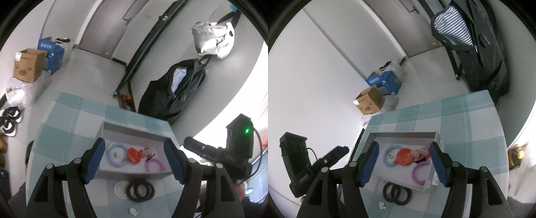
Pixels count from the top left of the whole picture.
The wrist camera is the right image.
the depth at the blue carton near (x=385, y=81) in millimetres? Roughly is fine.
Roughly 1192 millimeters from the viewpoint.

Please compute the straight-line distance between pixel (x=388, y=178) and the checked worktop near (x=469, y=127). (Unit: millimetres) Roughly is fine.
Around 217 millimeters.

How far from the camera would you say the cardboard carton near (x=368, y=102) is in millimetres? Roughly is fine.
982 millimeters.

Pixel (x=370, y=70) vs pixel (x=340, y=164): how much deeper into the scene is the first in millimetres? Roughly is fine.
Estimated 520 millimeters.

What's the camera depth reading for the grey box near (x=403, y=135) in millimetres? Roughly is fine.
That's 210 millimeters.

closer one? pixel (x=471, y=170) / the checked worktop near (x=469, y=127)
Pixel (x=471, y=170) is in front.

